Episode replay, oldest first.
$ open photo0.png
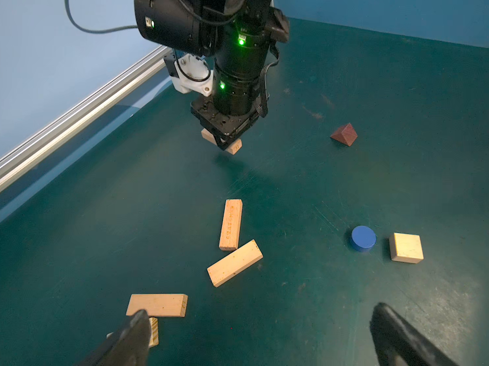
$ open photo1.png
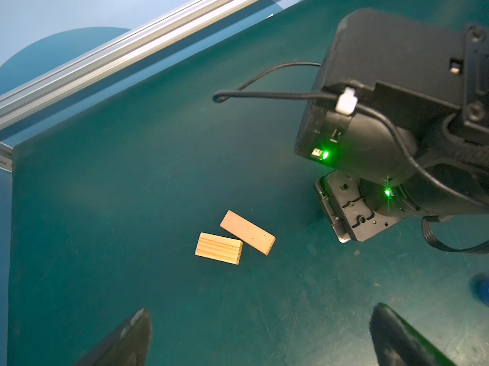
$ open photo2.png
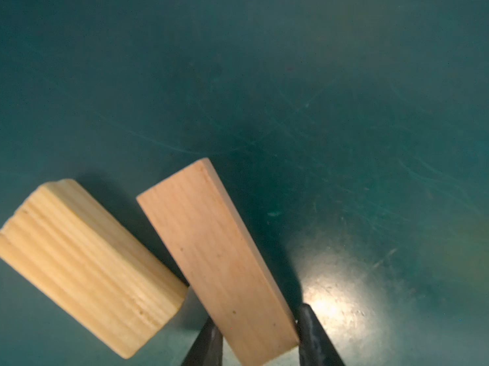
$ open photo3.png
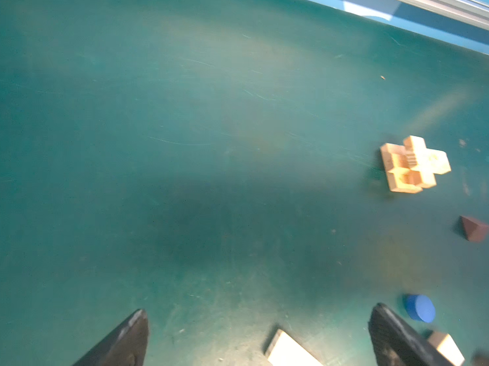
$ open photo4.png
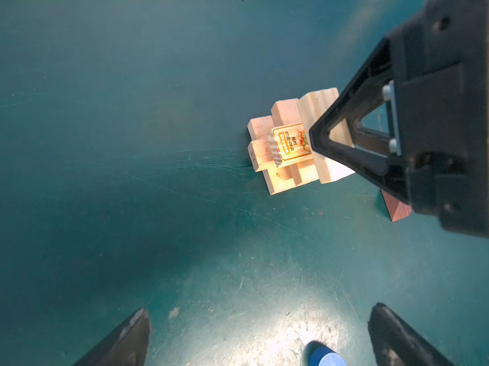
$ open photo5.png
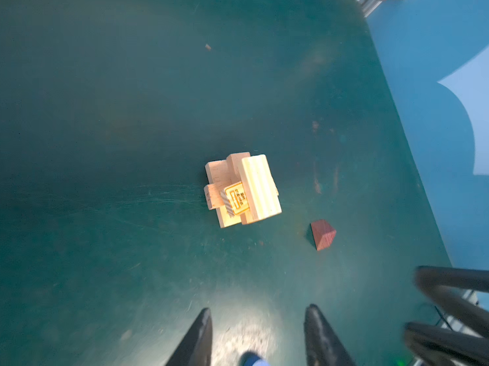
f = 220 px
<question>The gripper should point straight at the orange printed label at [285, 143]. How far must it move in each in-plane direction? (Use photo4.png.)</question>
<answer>Right 2.4 centimetres and up 4.0 centimetres</answer>
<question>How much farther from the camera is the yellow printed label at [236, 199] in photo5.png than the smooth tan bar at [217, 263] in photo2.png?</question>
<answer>14.2 centimetres</answer>
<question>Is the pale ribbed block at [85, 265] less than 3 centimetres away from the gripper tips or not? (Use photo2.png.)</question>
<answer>No</answer>
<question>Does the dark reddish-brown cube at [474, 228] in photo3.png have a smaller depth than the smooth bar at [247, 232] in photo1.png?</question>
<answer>No</answer>
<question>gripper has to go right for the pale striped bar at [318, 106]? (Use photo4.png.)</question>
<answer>Yes</answer>
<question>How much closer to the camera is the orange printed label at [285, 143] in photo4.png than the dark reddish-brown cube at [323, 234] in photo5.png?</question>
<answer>14.5 centimetres</answer>
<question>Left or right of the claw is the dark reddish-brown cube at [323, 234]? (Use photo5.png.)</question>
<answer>Right</answer>
